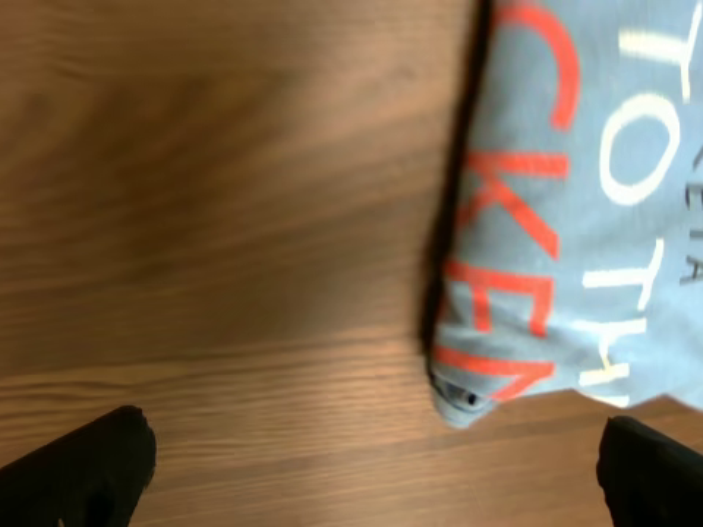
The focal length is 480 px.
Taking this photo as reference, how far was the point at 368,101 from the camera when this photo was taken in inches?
7.79

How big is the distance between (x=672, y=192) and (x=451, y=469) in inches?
7.24

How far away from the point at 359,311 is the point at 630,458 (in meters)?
0.15

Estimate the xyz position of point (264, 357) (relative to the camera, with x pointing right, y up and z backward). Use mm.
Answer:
(-42, -46, -234)

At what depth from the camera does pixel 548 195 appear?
0.18 meters

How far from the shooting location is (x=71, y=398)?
0.759ft

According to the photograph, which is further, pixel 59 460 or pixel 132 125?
pixel 132 125

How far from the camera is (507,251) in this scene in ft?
0.64

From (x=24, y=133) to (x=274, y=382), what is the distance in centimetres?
15.0

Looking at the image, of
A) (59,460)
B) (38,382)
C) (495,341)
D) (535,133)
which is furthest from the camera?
(38,382)

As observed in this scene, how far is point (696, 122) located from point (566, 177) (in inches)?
2.40

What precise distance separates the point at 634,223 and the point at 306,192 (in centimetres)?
14.0

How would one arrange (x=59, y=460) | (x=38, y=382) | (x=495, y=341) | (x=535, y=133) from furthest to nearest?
(x=38, y=382) > (x=495, y=341) > (x=535, y=133) > (x=59, y=460)

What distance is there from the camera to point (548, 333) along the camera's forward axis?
0.668 ft

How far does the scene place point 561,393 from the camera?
0.26 meters

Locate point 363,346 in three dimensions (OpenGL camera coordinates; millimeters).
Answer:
(6, -41, -237)

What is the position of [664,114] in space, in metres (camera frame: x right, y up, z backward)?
(0.124, 0.059, -0.181)

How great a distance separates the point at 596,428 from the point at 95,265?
10.94 inches

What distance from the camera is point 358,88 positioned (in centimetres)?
19.6

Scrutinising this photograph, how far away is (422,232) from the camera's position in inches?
8.63

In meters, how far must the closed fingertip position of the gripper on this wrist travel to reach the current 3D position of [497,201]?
0.12

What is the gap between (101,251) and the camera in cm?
20.9

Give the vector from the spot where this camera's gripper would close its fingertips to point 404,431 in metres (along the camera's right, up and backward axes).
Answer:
(0.025, -0.057, -0.162)

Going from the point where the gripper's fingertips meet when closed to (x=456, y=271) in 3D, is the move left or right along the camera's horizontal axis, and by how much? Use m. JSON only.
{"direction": "right", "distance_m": 0.042}

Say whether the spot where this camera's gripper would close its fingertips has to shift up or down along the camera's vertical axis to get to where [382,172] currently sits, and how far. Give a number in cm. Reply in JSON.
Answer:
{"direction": "up", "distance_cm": 7.4}

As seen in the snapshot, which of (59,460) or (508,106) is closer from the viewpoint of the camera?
(59,460)
